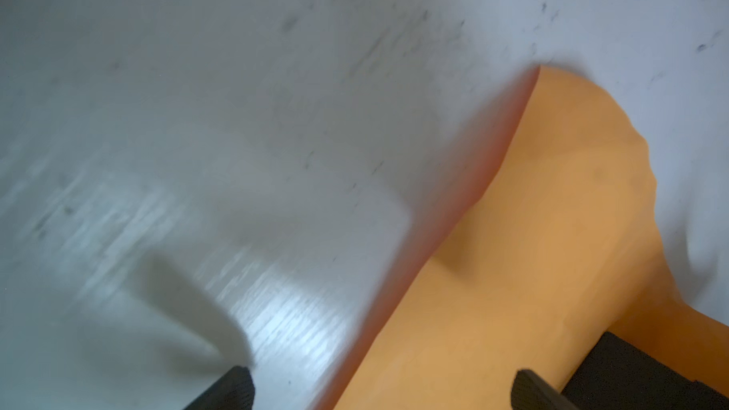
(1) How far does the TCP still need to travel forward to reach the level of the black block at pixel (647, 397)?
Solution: 5.4 centimetres
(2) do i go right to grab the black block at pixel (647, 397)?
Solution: yes
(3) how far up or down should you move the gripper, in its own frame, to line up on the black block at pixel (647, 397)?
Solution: down: 9.0 centimetres
